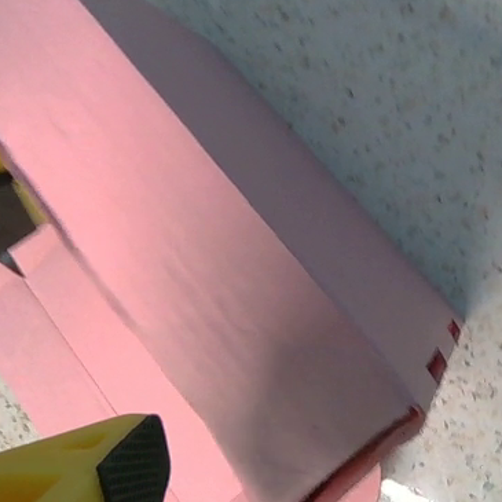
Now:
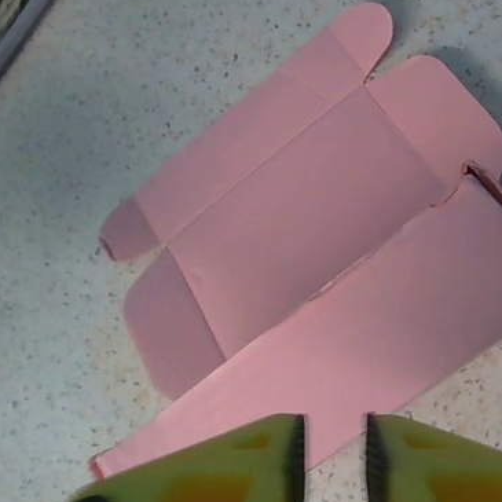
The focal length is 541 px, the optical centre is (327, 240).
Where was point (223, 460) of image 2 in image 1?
on the gripper
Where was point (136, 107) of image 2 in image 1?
out of view
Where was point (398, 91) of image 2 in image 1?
out of view
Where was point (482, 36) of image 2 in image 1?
out of view
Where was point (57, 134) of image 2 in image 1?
out of view
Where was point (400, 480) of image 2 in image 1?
on the gripper
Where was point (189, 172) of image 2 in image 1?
out of view
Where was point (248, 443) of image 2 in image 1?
on the gripper
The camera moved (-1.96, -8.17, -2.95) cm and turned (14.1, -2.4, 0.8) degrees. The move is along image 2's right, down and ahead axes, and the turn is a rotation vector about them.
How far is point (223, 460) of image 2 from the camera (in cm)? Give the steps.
In image 1: it moves with the camera, so can't triangulate
Estimated depth: about 7.2 cm
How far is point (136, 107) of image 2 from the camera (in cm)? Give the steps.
In image 1: out of view, so can't triangulate
Estimated depth: about 33.6 cm
